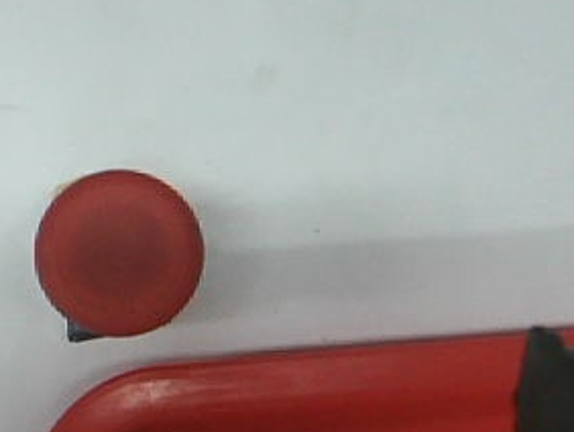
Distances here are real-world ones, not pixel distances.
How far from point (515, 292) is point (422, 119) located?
62mm

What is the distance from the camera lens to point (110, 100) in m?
0.31

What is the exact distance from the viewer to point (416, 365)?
0.28 metres

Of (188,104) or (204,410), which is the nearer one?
(204,410)

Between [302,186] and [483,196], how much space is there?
5.9 cm

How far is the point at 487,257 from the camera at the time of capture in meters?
0.32

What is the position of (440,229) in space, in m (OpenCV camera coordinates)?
(0.048, 0.004, 0.320)

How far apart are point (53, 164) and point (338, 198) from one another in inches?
3.51

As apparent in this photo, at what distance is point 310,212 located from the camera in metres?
0.31

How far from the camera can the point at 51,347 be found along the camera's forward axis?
11.44 inches

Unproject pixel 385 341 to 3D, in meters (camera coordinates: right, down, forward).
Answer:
(0.030, 0.038, 0.310)

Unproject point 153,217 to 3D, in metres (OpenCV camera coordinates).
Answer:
(-0.031, 0.000, 0.227)

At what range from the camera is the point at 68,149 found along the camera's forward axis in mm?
301

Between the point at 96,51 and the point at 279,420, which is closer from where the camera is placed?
the point at 279,420

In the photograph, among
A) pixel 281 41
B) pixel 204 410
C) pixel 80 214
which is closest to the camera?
pixel 80 214

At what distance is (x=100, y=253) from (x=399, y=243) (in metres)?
0.12

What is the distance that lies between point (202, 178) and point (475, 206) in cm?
8.7

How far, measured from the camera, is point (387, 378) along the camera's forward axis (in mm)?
278

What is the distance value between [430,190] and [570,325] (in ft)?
0.20

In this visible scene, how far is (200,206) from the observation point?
30.6 cm

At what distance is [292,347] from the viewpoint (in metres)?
0.30

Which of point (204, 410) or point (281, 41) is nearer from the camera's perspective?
point (204, 410)

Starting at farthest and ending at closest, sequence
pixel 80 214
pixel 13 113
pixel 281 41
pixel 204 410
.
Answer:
pixel 281 41 → pixel 13 113 → pixel 204 410 → pixel 80 214
